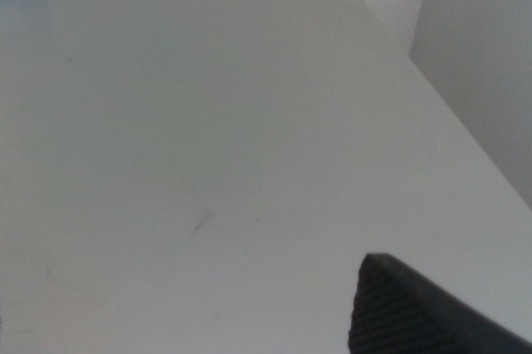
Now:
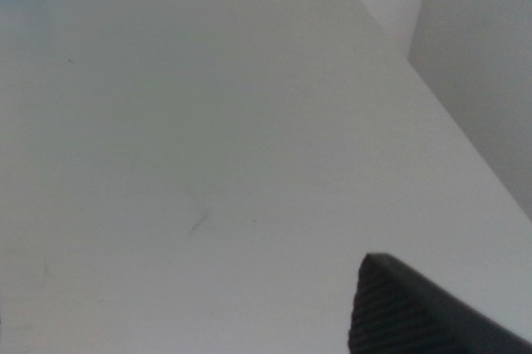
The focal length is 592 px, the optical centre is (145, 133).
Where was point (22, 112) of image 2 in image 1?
[23, 112]
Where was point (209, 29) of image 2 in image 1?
[209, 28]
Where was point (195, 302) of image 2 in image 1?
[198, 303]
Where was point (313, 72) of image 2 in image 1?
[315, 71]
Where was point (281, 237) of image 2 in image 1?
[283, 238]
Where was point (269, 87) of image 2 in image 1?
[270, 85]
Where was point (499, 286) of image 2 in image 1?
[503, 285]
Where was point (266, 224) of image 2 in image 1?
[268, 225]
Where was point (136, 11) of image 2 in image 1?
[136, 10]
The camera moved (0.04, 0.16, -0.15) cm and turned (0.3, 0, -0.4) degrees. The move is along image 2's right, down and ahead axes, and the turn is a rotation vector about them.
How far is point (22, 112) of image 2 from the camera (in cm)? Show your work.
Match in image 1: (23, 112)
Lens distortion: small
With the camera's turn undone = (23, 112) rotated by (-0.3, 0, 0.4) degrees = (23, 114)
Disparity in y = 114 − 112 = 2 px, too small to triangulate
Estimated depth ≈ 38.3 cm
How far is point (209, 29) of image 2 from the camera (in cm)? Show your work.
Match in image 1: (209, 28)
Lens distortion: small
With the camera's turn undone = (209, 28) rotated by (-0.3, 0, 0.4) degrees = (210, 32)
Disparity in y = 32 − 29 = 3 px, too small to triangulate
Estimated depth ≈ 45.5 cm
